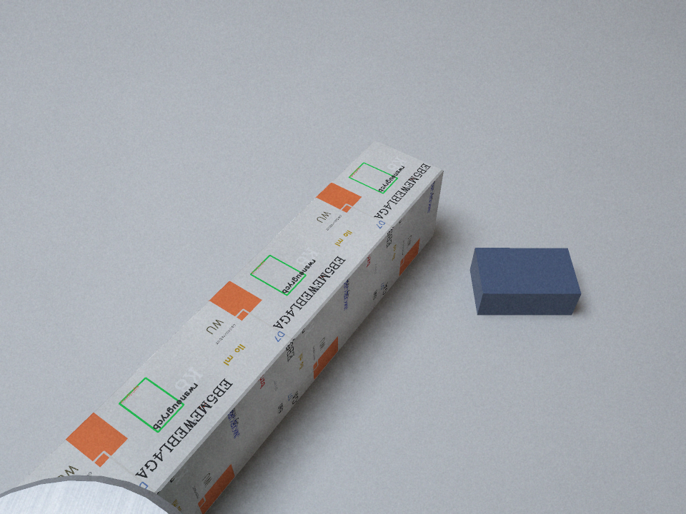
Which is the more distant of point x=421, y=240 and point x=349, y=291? From the camera's viewpoint, the farther of point x=421, y=240 and point x=349, y=291 is point x=421, y=240.
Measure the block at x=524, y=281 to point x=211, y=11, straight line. The Euclidean distance from the block at x=524, y=281 to point x=211, y=11 measures 0.310 m.
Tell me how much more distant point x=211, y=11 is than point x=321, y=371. Along the optical axis, point x=211, y=11 is offset behind point x=321, y=371 by 0.193 m.
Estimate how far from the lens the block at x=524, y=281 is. The block at x=524, y=281 appears at a camera distance of 0.288 m.
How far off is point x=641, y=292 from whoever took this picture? Measured from the camera, point x=641, y=292 is 0.305 m away.
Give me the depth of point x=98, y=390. Point x=98, y=390 is at a depth of 0.270 m.
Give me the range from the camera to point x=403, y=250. Point x=403, y=250 is at a depth of 0.296 m.
